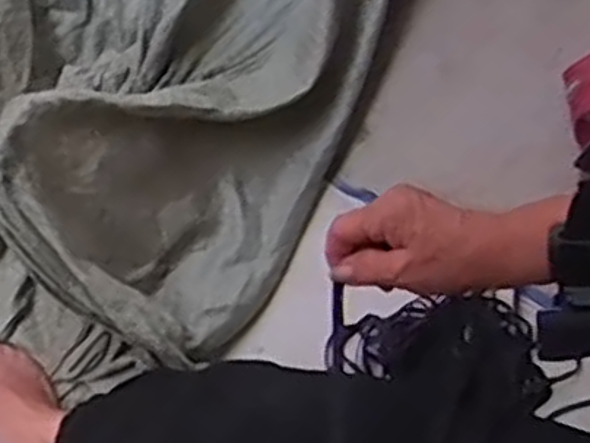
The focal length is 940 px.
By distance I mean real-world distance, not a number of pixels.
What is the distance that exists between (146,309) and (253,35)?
37.1cm

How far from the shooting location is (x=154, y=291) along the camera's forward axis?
3.356ft

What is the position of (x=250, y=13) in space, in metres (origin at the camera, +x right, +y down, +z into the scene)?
(-0.053, -0.248, 1.120)

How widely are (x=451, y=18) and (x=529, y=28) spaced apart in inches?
4.27

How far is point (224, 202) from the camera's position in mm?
1062

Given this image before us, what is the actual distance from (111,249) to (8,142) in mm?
160

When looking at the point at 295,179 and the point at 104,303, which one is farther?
the point at 295,179

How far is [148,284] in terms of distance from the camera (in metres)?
1.020

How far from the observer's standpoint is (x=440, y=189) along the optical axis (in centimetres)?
112.7

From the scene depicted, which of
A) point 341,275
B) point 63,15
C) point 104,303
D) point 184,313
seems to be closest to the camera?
point 341,275

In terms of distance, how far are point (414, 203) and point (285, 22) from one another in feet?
1.988

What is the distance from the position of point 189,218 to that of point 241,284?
0.319ft

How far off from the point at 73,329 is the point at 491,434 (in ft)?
1.826

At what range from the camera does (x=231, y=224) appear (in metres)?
1.061

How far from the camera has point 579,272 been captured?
0.519m

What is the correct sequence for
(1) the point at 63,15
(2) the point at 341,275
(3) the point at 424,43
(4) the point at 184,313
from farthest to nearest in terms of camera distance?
(3) the point at 424,43, (1) the point at 63,15, (4) the point at 184,313, (2) the point at 341,275

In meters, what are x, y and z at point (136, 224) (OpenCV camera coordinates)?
(-0.168, 0.003, 1.004)

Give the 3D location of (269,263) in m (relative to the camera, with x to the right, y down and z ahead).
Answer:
(-0.028, 0.047, 1.040)

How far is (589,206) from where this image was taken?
52.4cm

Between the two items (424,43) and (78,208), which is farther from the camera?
(424,43)

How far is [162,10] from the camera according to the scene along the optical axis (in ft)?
3.488

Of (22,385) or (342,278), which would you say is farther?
(22,385)

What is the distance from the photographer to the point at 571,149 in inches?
43.64
